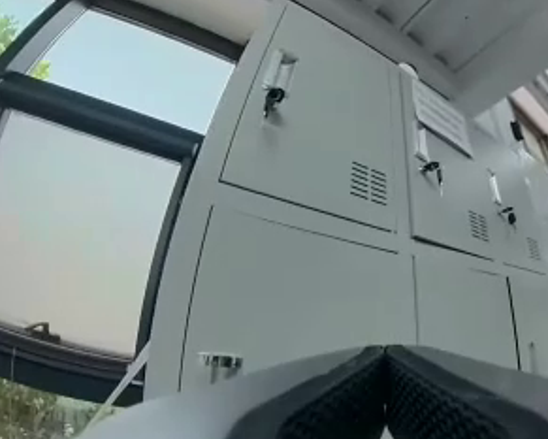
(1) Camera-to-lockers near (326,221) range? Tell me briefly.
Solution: 36 cm or so.
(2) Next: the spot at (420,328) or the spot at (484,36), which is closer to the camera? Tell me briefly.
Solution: Looks like the spot at (420,328).
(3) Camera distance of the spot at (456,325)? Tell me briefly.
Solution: The depth is 37 cm.
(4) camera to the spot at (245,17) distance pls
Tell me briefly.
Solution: The depth is 123 cm.
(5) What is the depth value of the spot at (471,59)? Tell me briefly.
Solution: Close to 132 cm.
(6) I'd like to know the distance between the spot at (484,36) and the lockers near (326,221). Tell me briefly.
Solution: It comes to 175 cm.
